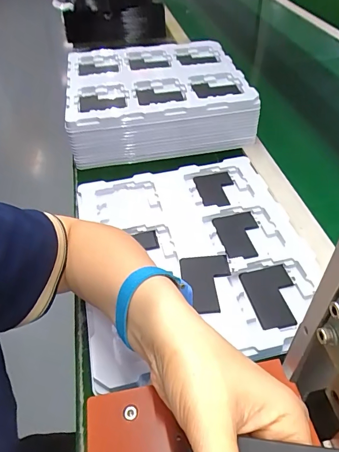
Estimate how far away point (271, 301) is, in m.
0.405
